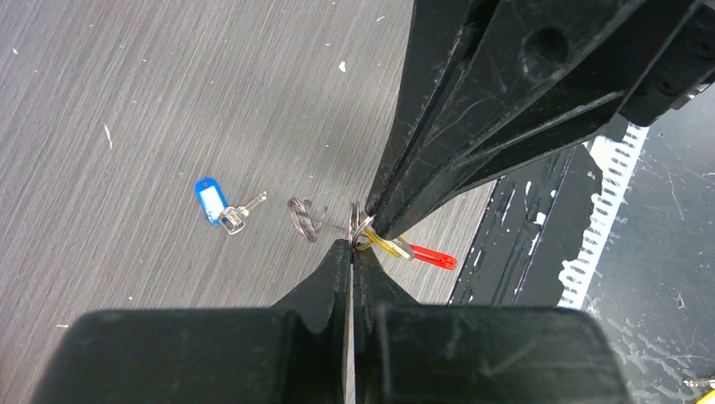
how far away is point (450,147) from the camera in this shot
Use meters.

Somewhere near 0.093 meters.

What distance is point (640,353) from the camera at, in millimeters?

Around 375 millimeters.

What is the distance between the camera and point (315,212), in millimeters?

Its depth is about 368 millimeters.

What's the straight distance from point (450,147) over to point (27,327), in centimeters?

Best guess: 44.4 centimeters.

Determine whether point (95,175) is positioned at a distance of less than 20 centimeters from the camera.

no

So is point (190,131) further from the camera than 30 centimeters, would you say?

yes

